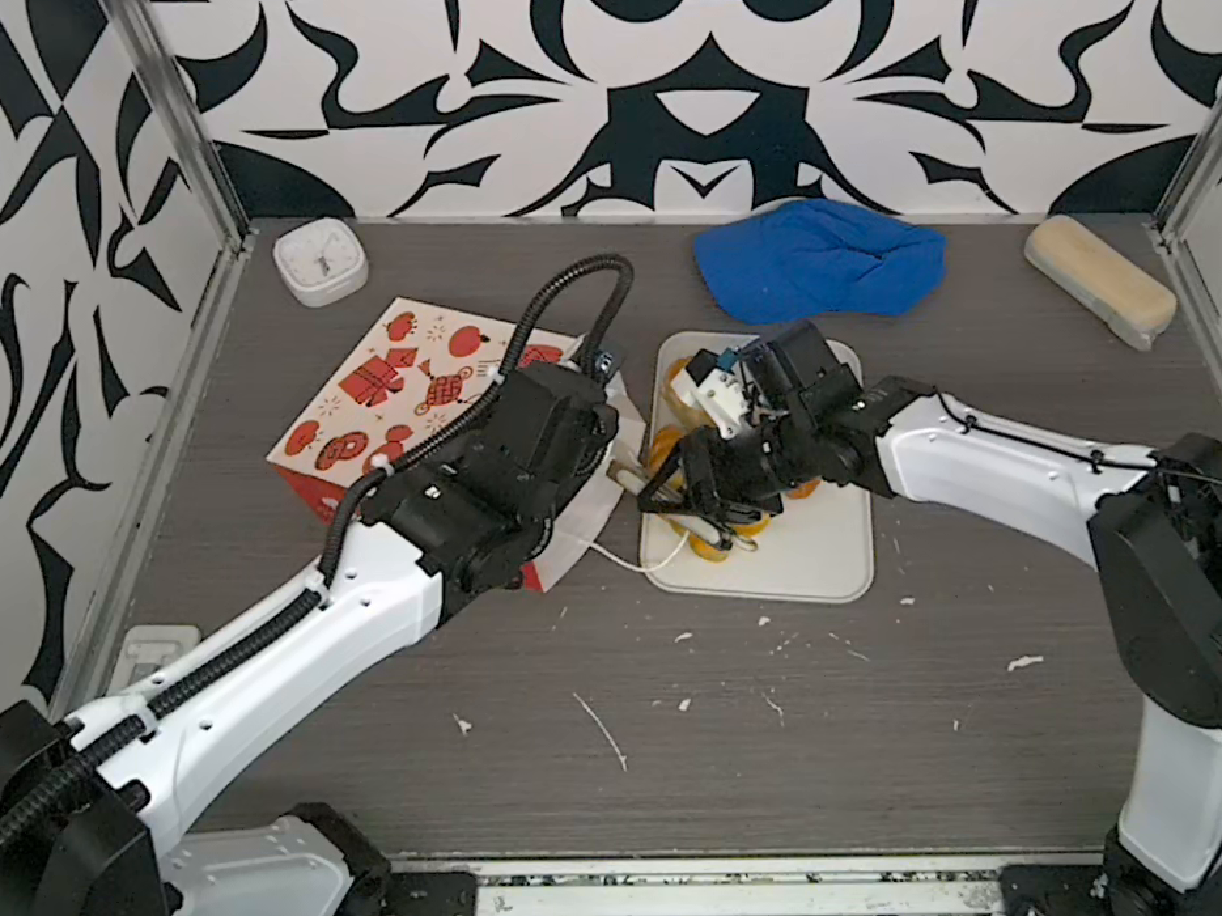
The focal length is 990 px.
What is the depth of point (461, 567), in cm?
55.6
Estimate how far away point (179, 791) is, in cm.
42.8
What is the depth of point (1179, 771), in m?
0.585
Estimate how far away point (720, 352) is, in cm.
88.0
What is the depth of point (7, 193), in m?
0.865
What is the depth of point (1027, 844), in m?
0.789
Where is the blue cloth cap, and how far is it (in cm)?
(810, 258), 113.9 cm
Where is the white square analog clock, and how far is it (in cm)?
(323, 262), 114.9 cm
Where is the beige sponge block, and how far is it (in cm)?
(1129, 300), 111.7 cm
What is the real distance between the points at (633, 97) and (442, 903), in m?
0.811
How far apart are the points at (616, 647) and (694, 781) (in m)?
0.132
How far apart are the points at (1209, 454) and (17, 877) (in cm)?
60.4
